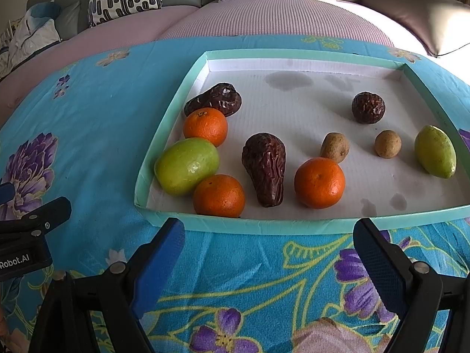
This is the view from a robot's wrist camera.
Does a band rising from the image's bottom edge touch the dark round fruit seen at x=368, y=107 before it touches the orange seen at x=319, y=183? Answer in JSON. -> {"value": "no"}
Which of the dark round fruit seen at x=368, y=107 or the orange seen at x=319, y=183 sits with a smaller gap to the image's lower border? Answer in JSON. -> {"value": "the orange"}
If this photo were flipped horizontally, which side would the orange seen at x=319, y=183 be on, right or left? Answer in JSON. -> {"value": "left"}
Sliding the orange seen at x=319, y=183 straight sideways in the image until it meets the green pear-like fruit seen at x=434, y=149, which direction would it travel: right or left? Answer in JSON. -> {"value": "right"}
